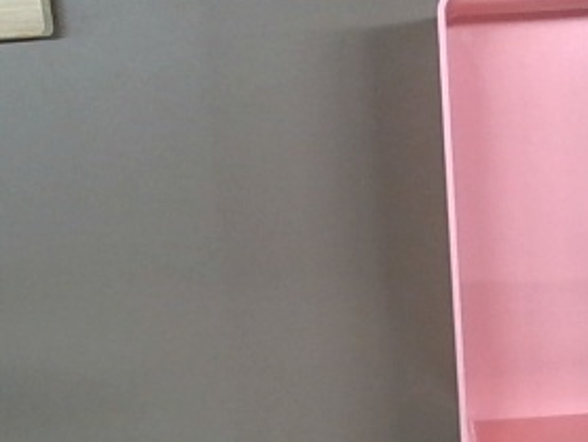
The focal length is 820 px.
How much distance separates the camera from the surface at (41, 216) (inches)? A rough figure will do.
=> Approx. 24 in.
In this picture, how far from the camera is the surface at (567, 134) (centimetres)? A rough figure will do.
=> Approx. 56 cm.
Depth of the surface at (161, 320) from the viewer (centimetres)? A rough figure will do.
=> Approx. 62 cm.
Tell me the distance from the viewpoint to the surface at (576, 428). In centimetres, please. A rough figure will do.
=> Approx. 58 cm.
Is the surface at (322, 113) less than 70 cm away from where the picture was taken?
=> Yes.
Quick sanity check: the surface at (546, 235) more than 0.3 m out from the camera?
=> Yes.
